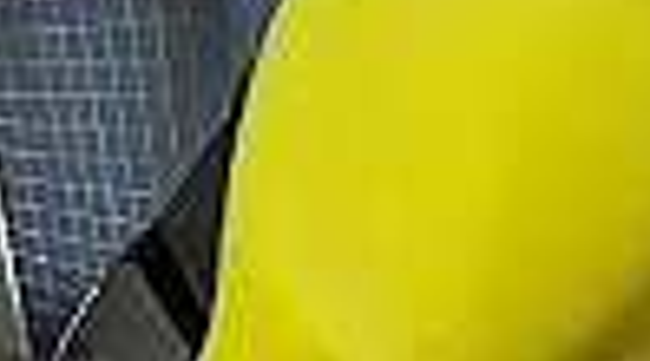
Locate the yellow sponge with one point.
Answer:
[521, 147]

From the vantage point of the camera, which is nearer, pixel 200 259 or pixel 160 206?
pixel 200 259

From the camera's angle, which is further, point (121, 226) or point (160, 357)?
point (121, 226)

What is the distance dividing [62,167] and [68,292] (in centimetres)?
26.1

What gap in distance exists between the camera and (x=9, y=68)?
1.011 m

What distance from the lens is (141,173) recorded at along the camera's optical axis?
0.916 meters

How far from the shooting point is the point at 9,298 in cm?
119.1

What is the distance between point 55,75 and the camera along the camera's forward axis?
954mm

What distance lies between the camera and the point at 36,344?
122.8 centimetres

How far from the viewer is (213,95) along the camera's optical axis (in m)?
0.797

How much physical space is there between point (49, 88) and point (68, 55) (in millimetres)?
87

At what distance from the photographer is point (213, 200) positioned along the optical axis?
0.532 meters

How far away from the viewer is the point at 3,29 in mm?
992

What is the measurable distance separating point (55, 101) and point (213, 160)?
0.581 metres

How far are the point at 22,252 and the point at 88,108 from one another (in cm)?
41.1

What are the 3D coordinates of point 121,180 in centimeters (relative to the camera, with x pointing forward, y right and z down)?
(94.5, -33.7, 0.0)

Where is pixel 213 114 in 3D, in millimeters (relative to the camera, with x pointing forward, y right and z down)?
(806, -157, -93)

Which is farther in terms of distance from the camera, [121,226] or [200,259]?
[121,226]
